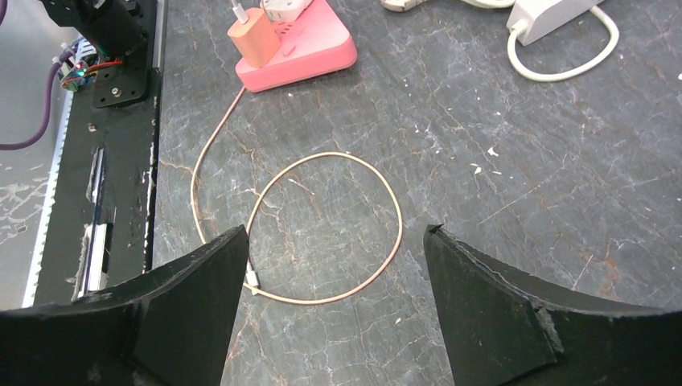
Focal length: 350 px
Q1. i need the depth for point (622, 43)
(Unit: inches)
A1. 14.4

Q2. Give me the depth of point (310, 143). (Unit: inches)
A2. 14.6

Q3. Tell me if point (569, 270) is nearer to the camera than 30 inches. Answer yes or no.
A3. Yes

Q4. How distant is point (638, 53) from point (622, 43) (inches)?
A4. 0.7

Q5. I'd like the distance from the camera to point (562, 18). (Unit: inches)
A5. 14.3

